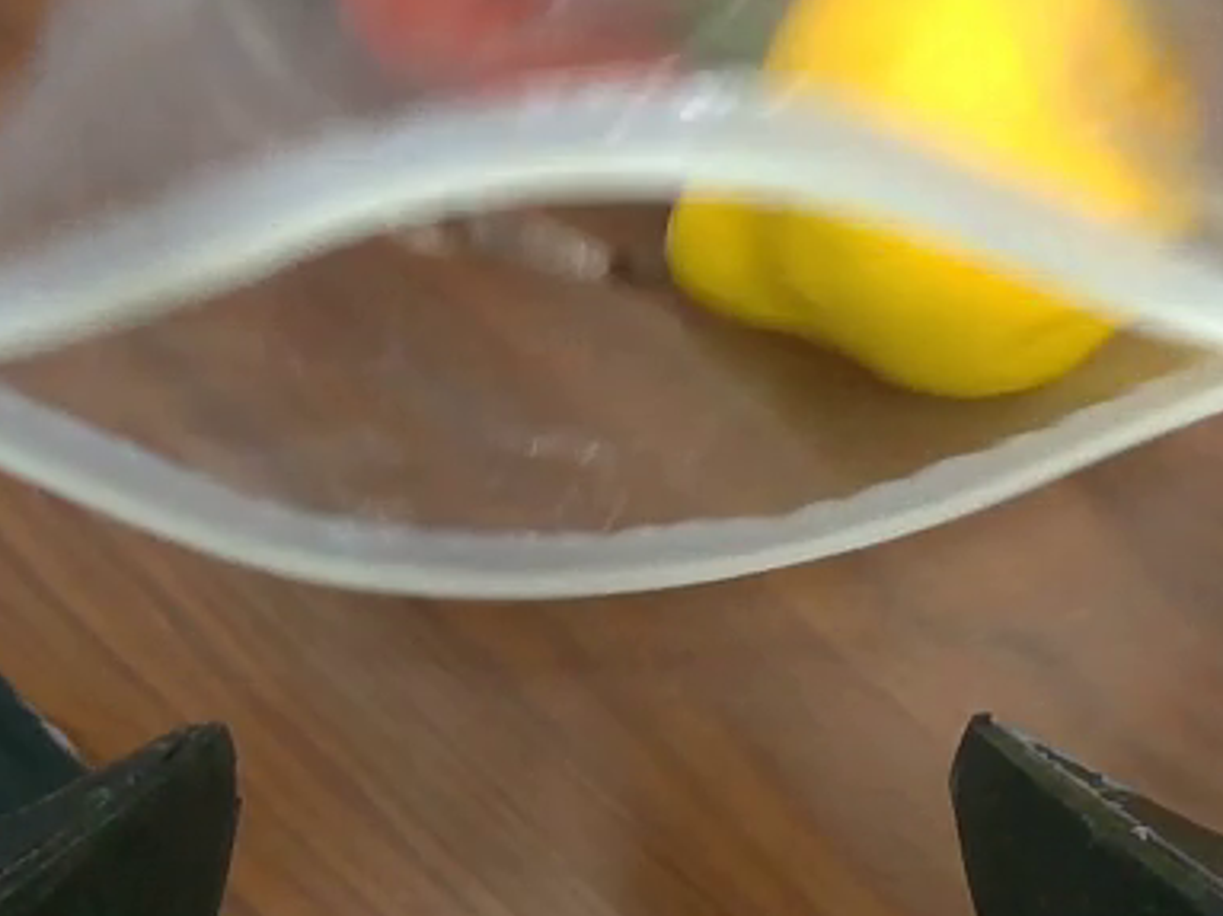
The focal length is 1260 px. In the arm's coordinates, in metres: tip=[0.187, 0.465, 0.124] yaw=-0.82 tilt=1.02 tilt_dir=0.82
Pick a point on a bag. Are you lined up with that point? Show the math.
Bag: at (474, 333)
Spot straight below the gripper: (660, 760)
Offset right in the image ≈ -0.039 m
Offset up in the image ≈ 0.091 m
Image right, in the arm's axes = (cos(yaw), sin(yaw)) = (cos(-0.82), sin(-0.82)) = (0.682, -0.731)
Image up, in the arm's axes = (-sin(yaw), cos(yaw)) = (0.731, 0.682)
Move = offset right * image right + offset up * image up = -0.039 * (0.682, -0.731) + 0.091 * (0.731, 0.682) = (0.040, 0.091) m
New position = tip + move = (0.187, 0.465) + (0.040, 0.091) = (0.227, 0.556) m
Distance to move = sqrt(0.040^2 + 0.091^2) = 0.099 m
Lined up (within 0.02 m)? 0.099 >= 0.02, so no
